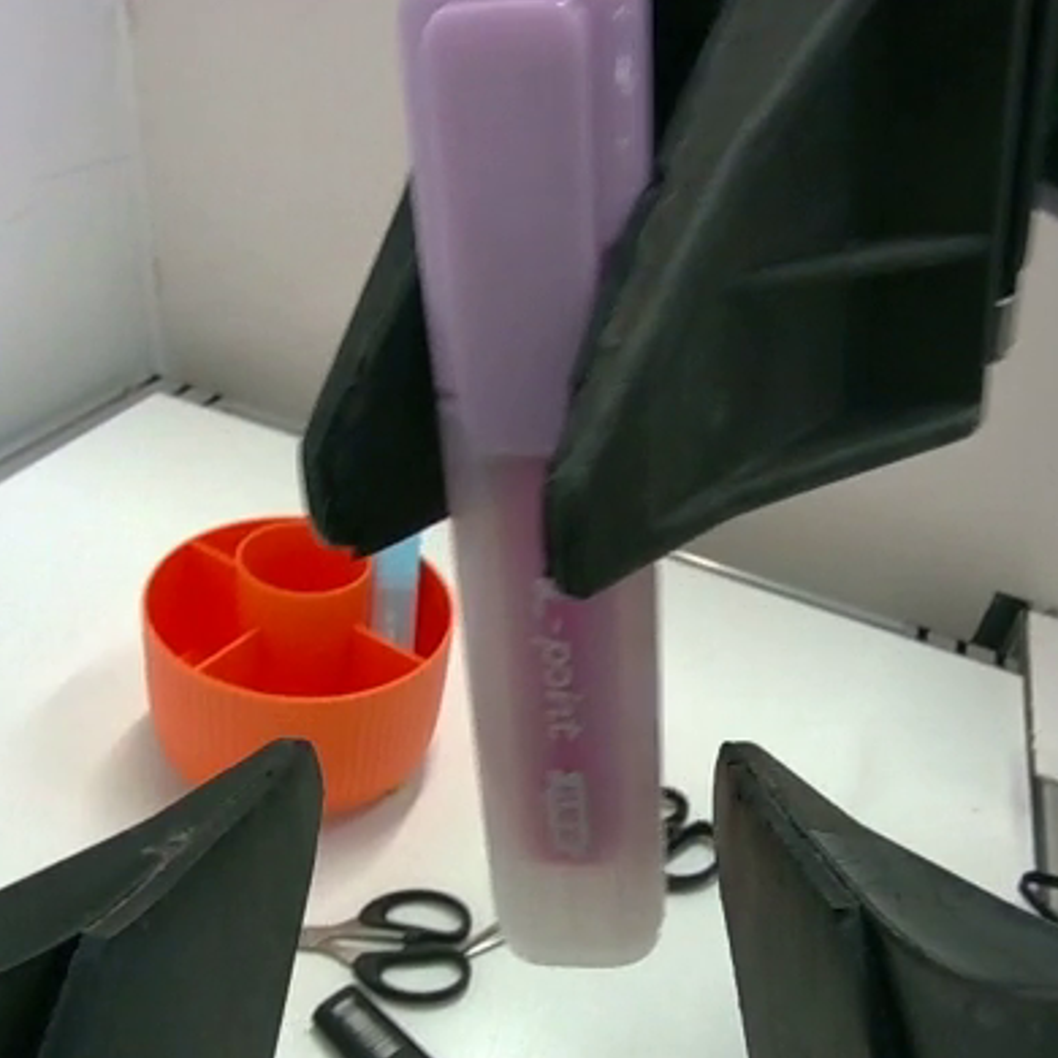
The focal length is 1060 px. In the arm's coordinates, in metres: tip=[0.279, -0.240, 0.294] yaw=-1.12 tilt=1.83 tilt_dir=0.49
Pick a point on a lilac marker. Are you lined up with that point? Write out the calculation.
Lilac marker: pixel (530, 115)
Where the gripper would land if it went straight down: (511, 761)
Gap right in the picture ≈ -0.010 m
Gap up in the picture ≈ -0.013 m, after correcting for the viewing angle (in raw pixels, the point is above the landing spot)
Picture right, in the arm's axes = (cos(yaw), sin(yaw)) = (cos(-1.12), sin(-1.12)) = (0.436, -0.900)
Picture up, in the arm's axes = (-sin(yaw), cos(yaw)) = (0.900, 0.436)
Move = gap right * picture right + gap up * picture up = -0.010 * (0.436, -0.900) + (-0.013) * (0.900, 0.436) = (-0.016, 0.003) m
Goal = tip + move = (0.279, -0.240) + (-0.016, 0.003) = (0.263, -0.237) m
Length of the move = sqrt((-0.016)^2 + 0.003^2) = 0.016 m
Lined up (within 0.02 m)? 0.016 < 0.02, so yes
